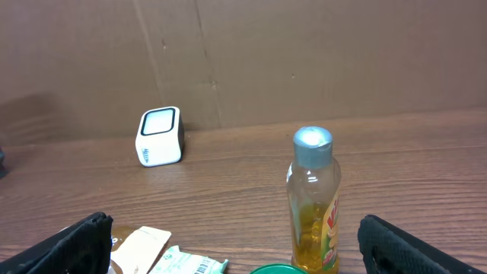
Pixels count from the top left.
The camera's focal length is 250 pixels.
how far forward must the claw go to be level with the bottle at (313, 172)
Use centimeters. Around 10 centimeters forward.
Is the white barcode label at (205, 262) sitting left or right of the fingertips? Left for the white barcode label at (205, 262).
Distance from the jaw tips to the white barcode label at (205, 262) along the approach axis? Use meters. Around 0.12 meters to go.
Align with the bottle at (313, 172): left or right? Right, as far as I can tell.
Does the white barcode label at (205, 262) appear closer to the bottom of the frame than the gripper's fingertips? Yes.
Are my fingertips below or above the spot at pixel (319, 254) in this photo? In the photo, the fingertips are above the spot at pixel (319, 254).
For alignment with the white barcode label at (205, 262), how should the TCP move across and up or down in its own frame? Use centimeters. Move the gripper 4 centimeters left and 17 centimeters down.
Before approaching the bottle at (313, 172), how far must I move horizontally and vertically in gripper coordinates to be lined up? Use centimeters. The sideways and vertical offset from the gripper's axis to the bottle at (313, 172) is 6 centimeters right and 4 centimeters down.
